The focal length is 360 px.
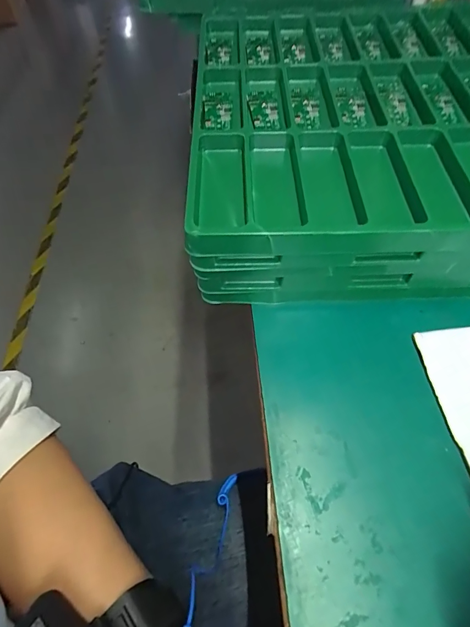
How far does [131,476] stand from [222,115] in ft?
1.260

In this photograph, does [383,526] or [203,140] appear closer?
[383,526]

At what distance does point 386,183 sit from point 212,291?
0.194 metres

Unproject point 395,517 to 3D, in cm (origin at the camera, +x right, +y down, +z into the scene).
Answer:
(10.1, 12.8, 22.5)

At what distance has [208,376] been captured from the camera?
1075 millimetres

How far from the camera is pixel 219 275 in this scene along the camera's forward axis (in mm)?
279

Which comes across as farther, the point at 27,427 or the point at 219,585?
the point at 219,585

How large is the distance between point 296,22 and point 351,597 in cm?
56.1

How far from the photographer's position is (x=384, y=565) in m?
0.213

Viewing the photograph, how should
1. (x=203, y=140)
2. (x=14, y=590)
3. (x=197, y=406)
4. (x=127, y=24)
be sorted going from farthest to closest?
(x=127, y=24) > (x=197, y=406) > (x=203, y=140) > (x=14, y=590)

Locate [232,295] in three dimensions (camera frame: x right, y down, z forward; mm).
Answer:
(-2, -15, 301)

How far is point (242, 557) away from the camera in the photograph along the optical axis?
0.343 metres

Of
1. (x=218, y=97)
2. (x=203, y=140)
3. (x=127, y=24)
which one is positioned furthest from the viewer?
(x=127, y=24)

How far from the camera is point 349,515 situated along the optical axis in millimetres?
227

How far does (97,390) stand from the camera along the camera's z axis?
1.121 m

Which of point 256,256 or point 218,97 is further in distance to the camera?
point 218,97

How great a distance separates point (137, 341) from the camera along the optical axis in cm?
114.7

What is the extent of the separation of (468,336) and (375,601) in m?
0.195

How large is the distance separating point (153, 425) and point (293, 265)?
3.041ft

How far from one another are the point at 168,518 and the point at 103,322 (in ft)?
2.963

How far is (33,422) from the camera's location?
27.0cm

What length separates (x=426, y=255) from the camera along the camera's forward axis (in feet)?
0.867

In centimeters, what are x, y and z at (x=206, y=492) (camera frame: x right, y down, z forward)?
(-3.1, 19.6, 39.3)
